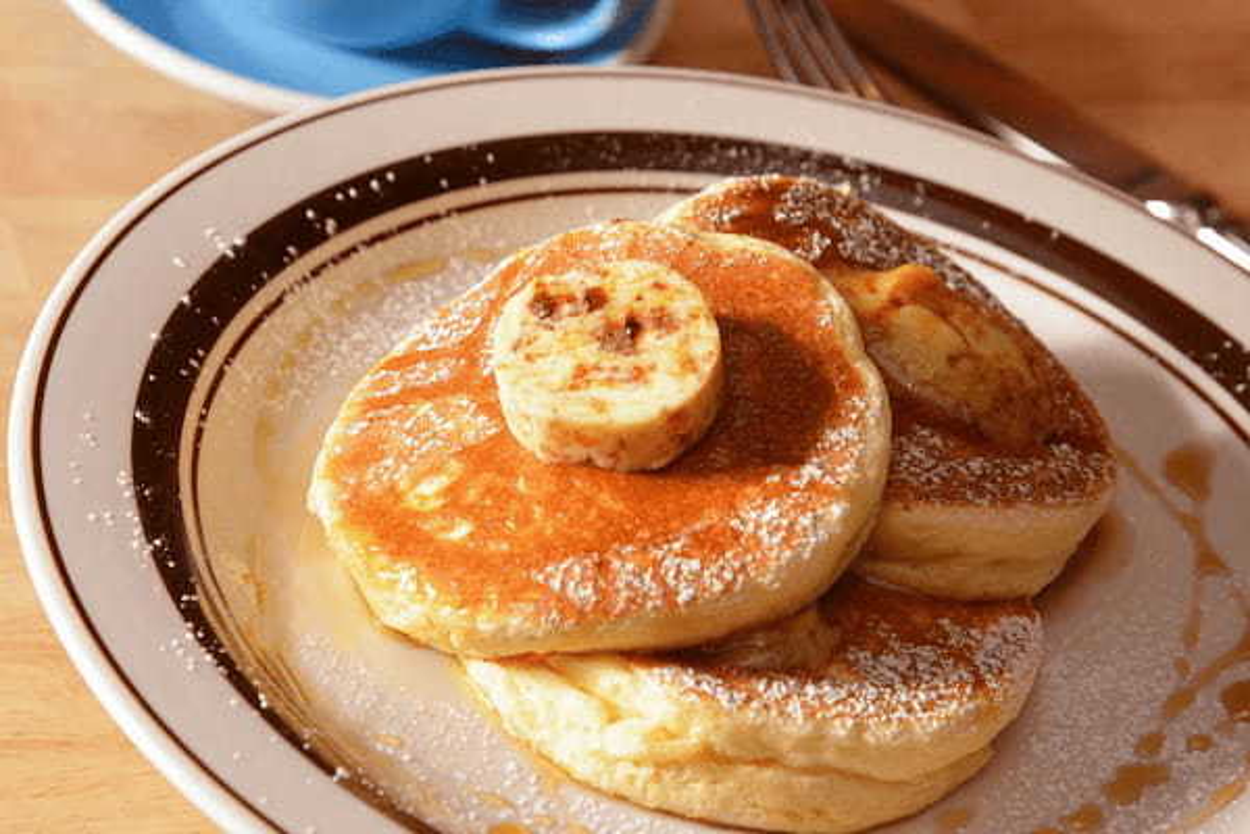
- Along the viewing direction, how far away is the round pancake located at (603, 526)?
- ~46.4 cm
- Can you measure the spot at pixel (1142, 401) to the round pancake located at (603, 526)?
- ~17.6 cm
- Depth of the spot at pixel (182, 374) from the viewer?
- ~52.1 cm
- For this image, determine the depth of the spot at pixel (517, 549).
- ~46.4 cm
